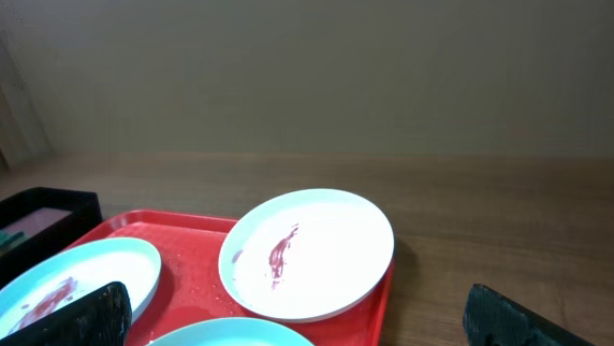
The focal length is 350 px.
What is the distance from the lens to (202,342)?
0.289 meters

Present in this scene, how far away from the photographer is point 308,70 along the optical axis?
591mm

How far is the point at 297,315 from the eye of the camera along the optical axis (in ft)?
0.973

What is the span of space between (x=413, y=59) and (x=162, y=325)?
1.580ft

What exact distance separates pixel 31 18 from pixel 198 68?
0.416 m

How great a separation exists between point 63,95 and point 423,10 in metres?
0.804

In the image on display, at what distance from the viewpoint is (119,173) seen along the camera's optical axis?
0.688 metres

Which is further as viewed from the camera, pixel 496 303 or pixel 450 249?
pixel 450 249

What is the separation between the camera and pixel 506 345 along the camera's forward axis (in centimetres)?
7.8

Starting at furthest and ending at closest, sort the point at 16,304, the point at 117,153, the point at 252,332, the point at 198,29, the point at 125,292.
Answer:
1. the point at 117,153
2. the point at 198,29
3. the point at 16,304
4. the point at 252,332
5. the point at 125,292

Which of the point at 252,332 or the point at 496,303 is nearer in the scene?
the point at 496,303

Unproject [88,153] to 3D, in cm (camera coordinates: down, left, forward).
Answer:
(-4.9, 53.3, 83.0)

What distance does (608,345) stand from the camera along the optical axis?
262 millimetres

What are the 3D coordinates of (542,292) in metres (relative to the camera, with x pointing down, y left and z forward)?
(0.106, -0.208, 0.310)

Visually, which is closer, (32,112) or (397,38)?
(397,38)

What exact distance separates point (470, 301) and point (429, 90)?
1.643ft

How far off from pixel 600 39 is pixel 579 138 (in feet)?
0.441

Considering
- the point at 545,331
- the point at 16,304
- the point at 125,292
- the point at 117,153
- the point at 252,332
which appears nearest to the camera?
the point at 545,331

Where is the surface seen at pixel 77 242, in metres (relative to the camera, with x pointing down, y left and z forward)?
(0.092, 0.305, 0.452)

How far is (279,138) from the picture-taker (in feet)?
2.196

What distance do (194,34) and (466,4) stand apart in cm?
44.8

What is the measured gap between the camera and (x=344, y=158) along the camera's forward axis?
0.619m

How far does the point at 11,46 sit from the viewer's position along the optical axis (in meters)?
0.782
